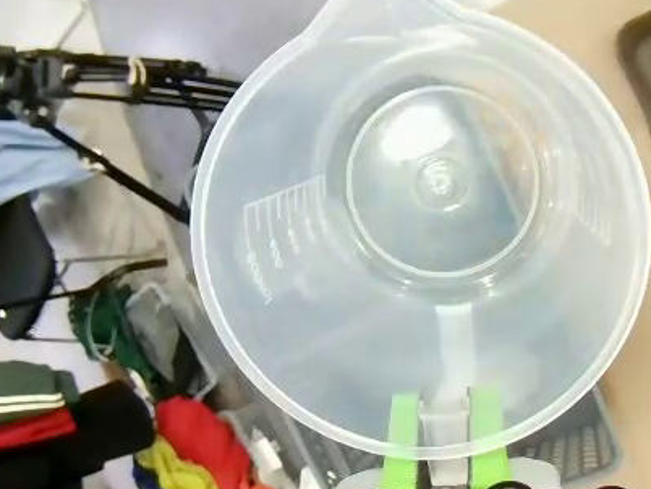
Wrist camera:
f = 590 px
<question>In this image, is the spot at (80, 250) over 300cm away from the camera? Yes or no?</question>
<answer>No.</answer>
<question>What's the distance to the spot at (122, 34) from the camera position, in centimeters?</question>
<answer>199.9cm.</answer>
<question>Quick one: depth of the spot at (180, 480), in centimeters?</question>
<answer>167.0cm.</answer>
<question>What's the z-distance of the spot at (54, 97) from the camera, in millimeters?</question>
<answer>1020mm.</answer>
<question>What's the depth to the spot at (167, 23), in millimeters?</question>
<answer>1900mm.</answer>
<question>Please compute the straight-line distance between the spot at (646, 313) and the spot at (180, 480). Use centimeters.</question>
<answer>151.2cm.</answer>
